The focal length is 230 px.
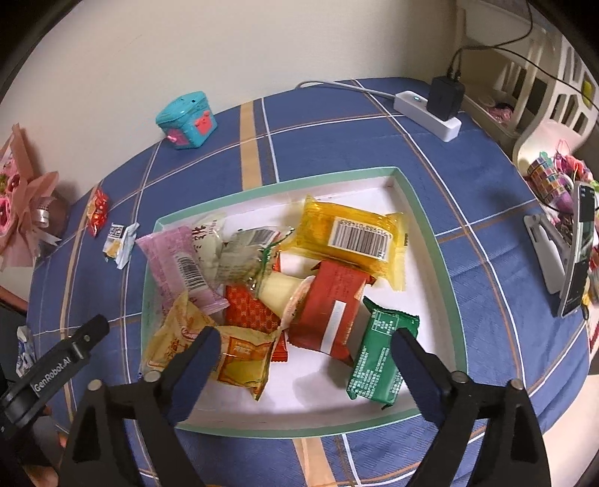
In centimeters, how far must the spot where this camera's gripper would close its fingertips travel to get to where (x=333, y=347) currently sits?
5.3

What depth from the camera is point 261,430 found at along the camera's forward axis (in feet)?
0.501

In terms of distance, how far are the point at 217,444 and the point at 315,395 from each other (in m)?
0.114

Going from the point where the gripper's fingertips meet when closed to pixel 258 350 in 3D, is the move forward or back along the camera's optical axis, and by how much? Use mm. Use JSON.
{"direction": "forward", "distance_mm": 30}

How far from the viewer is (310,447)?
155mm

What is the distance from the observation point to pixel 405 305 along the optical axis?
0.191 meters

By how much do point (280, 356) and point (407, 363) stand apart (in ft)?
0.402

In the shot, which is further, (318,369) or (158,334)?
(318,369)

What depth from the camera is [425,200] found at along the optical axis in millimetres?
232

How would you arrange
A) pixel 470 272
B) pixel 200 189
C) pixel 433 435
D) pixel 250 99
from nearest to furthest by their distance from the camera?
1. pixel 433 435
2. pixel 470 272
3. pixel 200 189
4. pixel 250 99

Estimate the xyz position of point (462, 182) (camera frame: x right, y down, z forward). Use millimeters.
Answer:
(208, -106, 236)

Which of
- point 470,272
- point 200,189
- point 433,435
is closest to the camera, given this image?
point 433,435

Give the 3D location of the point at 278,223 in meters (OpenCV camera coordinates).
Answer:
(-0.026, -0.043, 0.242)

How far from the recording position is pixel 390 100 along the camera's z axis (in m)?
0.322

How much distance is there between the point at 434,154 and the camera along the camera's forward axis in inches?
10.19

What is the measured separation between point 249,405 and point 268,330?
2.94 inches

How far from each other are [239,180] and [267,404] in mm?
261

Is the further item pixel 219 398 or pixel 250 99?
pixel 250 99

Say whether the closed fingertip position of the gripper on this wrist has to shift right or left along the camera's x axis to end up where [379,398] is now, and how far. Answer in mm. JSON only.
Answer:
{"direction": "right", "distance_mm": 55}

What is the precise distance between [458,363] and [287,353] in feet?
0.487

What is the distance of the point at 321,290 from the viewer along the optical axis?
181 mm

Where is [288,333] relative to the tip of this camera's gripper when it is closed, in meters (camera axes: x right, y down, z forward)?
(-0.013, 0.021, 0.056)

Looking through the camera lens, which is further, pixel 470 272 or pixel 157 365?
pixel 470 272

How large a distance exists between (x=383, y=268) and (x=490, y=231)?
168mm

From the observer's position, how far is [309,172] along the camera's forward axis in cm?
26.7

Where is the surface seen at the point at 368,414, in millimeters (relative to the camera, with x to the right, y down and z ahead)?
(53, 124, 155)

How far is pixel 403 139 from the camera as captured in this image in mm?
275
